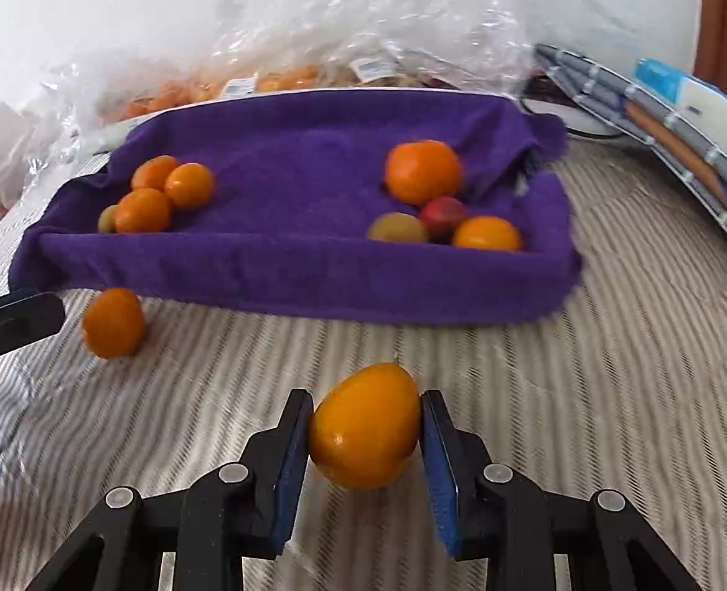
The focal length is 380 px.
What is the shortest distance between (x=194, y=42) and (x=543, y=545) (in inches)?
23.11

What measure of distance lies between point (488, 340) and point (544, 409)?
1.55 inches

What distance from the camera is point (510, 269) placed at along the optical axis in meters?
0.139

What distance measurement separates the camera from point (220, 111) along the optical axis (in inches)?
12.41

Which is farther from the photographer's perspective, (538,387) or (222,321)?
(222,321)

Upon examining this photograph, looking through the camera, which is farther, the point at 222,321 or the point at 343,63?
the point at 343,63

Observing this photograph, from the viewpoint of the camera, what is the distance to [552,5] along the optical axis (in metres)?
0.212

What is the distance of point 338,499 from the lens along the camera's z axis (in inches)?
4.57

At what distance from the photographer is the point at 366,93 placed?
29.1cm

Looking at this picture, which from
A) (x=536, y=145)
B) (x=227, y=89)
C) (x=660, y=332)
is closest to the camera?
(x=660, y=332)

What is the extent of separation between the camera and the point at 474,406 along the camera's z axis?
0.137 metres

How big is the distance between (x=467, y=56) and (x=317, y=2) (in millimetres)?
206

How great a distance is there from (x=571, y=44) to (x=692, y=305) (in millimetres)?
246

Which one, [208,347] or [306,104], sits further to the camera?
[306,104]

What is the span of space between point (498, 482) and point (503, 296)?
8.8cm

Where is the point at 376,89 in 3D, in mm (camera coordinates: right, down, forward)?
(11, -173, 290)

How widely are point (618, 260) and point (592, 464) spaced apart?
0.413ft

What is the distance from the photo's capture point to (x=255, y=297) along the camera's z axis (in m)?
0.171

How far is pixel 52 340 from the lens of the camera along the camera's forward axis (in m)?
0.176

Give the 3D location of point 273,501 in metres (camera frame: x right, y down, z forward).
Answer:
(-0.019, 0.043, 0.071)

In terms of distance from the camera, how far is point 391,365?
4.86 inches

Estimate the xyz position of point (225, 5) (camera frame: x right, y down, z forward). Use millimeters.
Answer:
(-180, -380, 372)

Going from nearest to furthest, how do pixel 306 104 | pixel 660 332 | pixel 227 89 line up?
1. pixel 660 332
2. pixel 306 104
3. pixel 227 89
